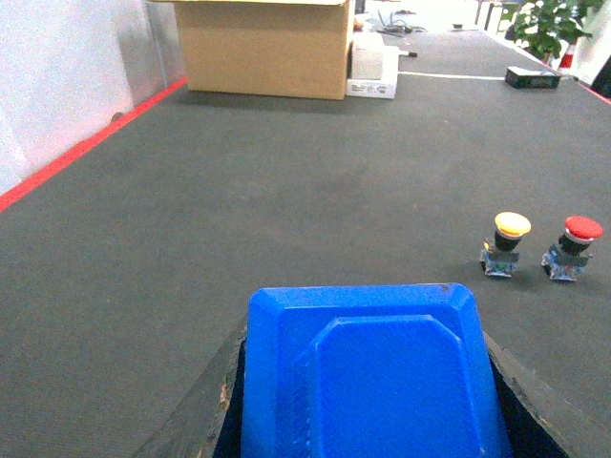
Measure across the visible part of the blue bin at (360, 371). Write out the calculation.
Real size ~ 4.6 cm
Edges: (245, 371), (491, 371)
Size in pixels = 491 - 245 = 246 px
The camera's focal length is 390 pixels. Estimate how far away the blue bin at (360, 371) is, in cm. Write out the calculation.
Depth = focal length * real size / size in pixels = 390 * 4.6 / 246 = 7.3 cm
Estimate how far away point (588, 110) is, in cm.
104.3
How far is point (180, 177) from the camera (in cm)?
69.5
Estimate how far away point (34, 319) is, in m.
0.42
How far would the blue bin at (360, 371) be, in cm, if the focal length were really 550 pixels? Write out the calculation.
Depth = focal length * real size / size in pixels = 550 * 4.6 / 246 = 10.3 cm
